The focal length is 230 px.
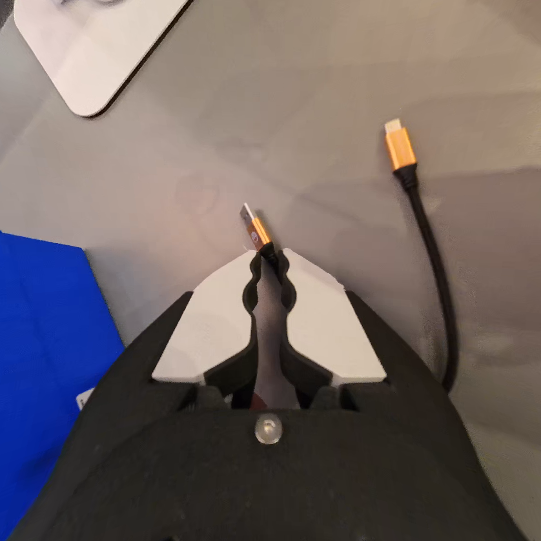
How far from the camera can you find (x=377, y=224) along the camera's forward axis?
130 millimetres

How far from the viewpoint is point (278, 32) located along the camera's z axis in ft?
0.482

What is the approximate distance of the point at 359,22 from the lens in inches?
5.24

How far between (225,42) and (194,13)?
0.037 meters

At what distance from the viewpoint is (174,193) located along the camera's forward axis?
16.9 centimetres

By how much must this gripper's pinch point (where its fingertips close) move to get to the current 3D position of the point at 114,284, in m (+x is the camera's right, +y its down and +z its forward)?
(-0.127, 0.021, 0.042)

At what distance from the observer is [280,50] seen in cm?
14.7

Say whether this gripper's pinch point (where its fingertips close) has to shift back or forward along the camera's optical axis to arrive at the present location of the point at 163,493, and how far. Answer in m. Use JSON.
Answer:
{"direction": "back", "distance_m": 0.102}

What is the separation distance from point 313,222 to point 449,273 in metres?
0.078

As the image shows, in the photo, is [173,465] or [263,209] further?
[263,209]

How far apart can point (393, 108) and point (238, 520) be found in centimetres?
17.7

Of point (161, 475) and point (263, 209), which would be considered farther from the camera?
point (263, 209)

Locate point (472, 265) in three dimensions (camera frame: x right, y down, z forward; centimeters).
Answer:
(10.4, -0.2, 11.7)

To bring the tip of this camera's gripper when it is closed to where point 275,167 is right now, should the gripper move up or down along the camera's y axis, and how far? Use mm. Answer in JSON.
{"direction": "up", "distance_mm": 56}

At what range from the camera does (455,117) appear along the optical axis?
4.71 inches

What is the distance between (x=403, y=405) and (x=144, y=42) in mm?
270

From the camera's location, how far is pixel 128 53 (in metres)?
0.177

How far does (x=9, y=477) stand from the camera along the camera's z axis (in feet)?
0.312

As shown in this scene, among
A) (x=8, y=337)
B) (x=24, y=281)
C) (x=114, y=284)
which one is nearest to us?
(x=8, y=337)

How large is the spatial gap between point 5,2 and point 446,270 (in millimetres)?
454

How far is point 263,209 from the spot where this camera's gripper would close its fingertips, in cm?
3.1

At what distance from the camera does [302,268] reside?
108 mm

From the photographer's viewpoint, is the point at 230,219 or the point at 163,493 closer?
the point at 163,493

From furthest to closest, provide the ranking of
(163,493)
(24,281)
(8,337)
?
(24,281) → (8,337) → (163,493)

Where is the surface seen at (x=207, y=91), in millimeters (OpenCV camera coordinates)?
(-45, -127, 161)

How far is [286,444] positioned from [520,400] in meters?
0.138

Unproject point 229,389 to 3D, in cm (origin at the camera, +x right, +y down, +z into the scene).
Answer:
(-1.3, 3.8, 7.2)
